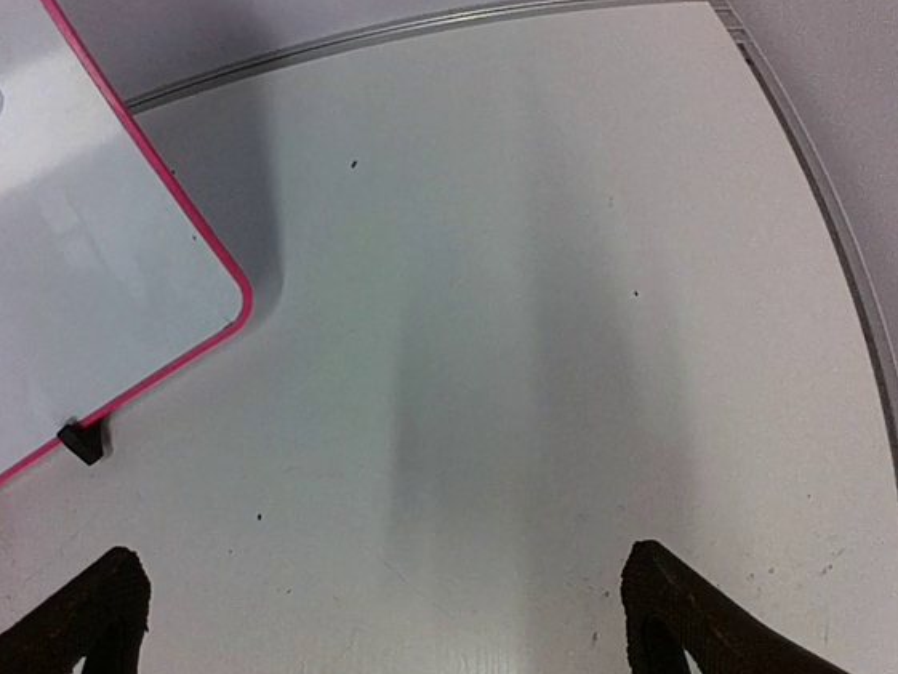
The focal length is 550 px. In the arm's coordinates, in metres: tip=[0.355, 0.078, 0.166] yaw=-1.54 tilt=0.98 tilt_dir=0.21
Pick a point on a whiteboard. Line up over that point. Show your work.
Whiteboard: pixel (56, 274)
Going straight down, the gripper lands at: (486, 575)
Offset right in the picture ≈ -0.207 m
Offset up in the picture ≈ 0.144 m
Picture right, in the arm's axes = (cos(yaw), sin(yaw)) = (cos(-1.54), sin(-1.54)) = (0.031, -1.000)
Picture up, in the arm's axes = (-sin(yaw), cos(yaw)) = (1.000, 0.031)
Move = offset right · picture right + offset up · picture up = -0.207 · (0.031, -1.000) + 0.144 · (1.000, 0.031) = (0.138, 0.211) m
Target = tip + move = (0.355, 0.078) + (0.138, 0.211) = (0.493, 0.289) m
Distance to move = √(0.138² + 0.211²) = 0.252 m
Lined up already (within 0.02 m)? 0.252 ≥ 0.02, so no
